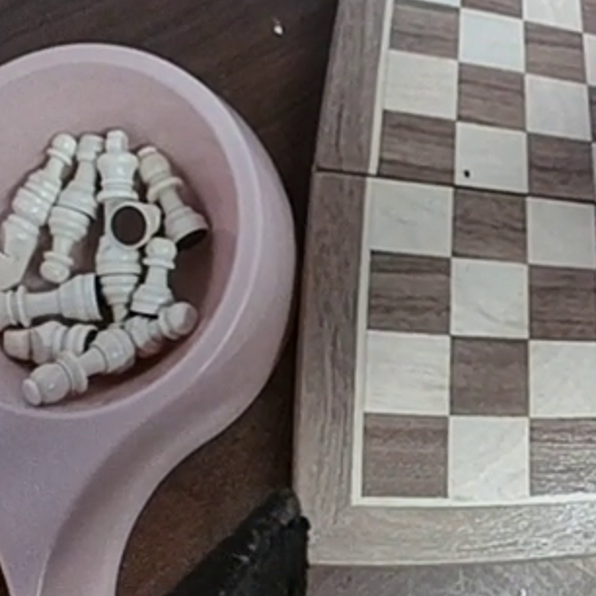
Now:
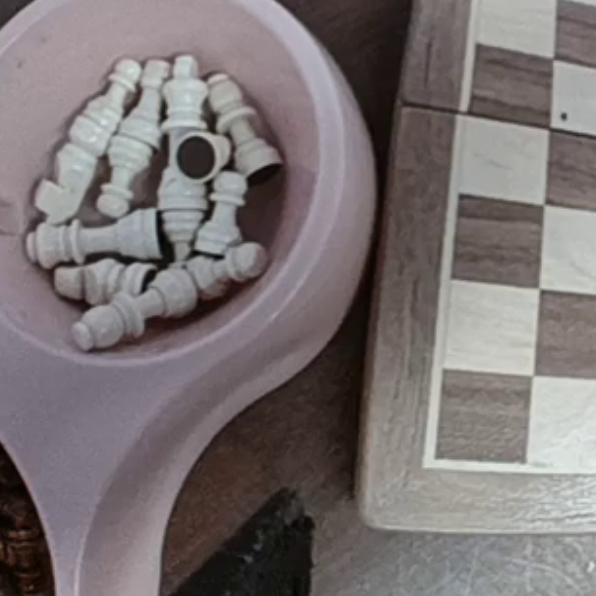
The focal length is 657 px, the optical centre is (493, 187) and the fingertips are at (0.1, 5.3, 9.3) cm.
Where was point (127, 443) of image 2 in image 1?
[78, 490]
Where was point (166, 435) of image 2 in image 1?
[113, 482]
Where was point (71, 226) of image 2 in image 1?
[17, 292]
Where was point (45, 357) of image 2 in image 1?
out of view
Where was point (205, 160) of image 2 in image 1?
[137, 227]
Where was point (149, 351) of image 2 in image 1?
[92, 404]
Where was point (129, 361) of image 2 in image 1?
[75, 413]
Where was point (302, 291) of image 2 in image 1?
[230, 343]
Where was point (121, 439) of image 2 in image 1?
[72, 486]
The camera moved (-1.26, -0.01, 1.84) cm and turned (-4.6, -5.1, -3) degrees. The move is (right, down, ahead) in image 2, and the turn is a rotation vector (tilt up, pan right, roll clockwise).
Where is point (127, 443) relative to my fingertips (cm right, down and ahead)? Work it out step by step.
Same point in image 1: (78, 490)
Lens distortion: too large to triangulate
Depth ≈ 15.2 cm
Right of the camera ≈ -10.0 cm
Down from the camera ≈ 7.0 cm
Offset = (right, down, depth) - fingertips = (-10.0, 7.0, 15.2) - (0.1, 5.3, 9.3) = (-10.1, 1.7, 5.9) cm
Between the fingers? no
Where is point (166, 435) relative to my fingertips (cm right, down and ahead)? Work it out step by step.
Same point in image 1: (113, 482)
Lens distortion: too large to triangulate
Depth ≈ 16.5 cm
Right of the camera ≈ -9.5 cm
Down from the camera ≈ 7.2 cm
Offset = (right, down, depth) - fingertips = (-9.5, 7.2, 16.5) - (0.1, 5.3, 9.3) = (-9.6, 1.9, 7.2) cm
Between the fingers? no
